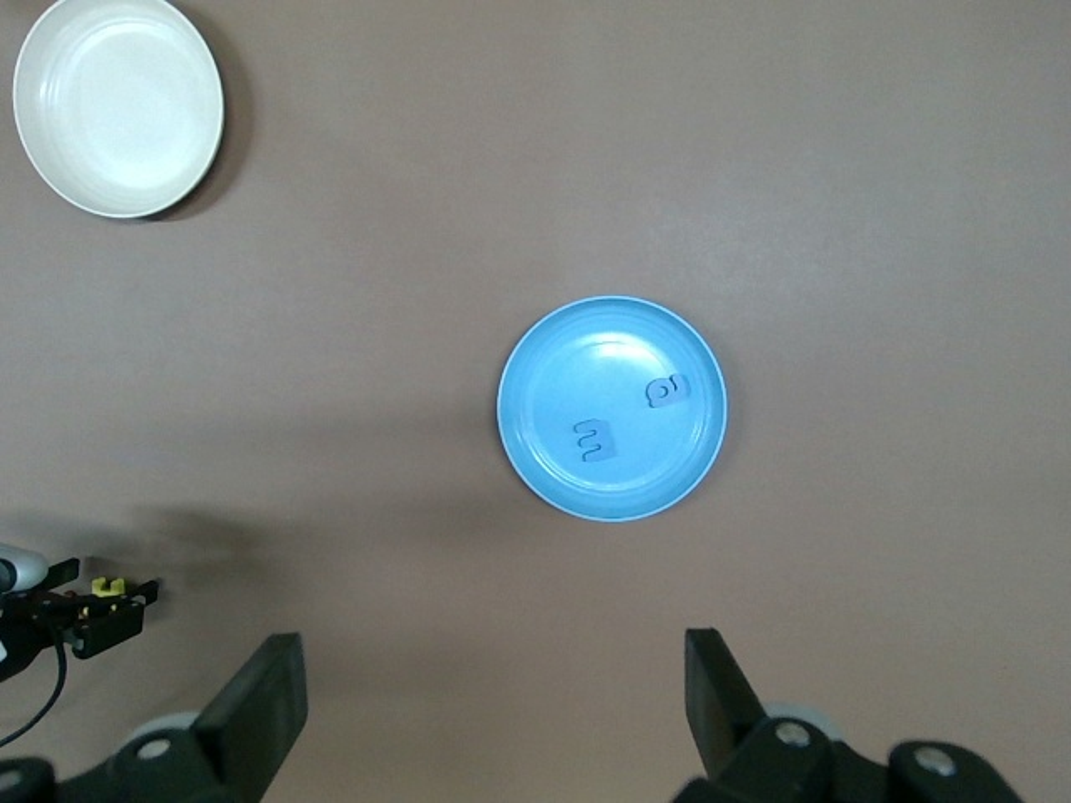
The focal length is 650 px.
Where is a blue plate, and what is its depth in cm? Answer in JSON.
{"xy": [611, 392], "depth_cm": 57.5}
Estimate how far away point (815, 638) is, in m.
0.589
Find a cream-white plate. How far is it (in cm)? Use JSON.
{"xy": [117, 92], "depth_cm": 59.1}
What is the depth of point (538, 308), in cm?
57.9
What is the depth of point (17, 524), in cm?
65.9
